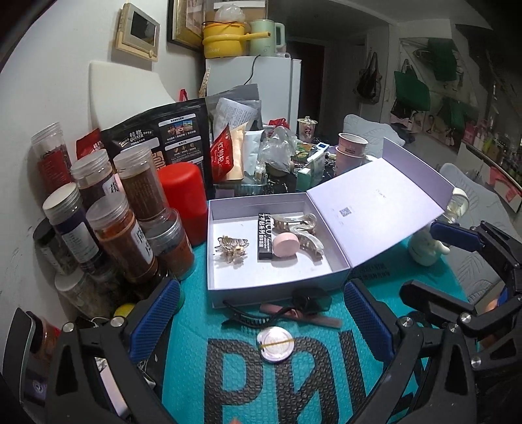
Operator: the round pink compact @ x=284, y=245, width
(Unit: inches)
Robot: 1.9
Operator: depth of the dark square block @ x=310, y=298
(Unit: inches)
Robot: 10.1
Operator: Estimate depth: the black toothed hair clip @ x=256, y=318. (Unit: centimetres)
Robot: 27.1
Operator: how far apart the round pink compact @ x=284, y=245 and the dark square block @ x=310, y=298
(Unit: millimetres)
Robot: 117
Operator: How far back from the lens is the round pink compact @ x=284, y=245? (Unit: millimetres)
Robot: 352
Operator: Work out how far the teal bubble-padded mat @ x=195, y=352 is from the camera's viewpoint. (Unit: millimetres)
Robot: 234
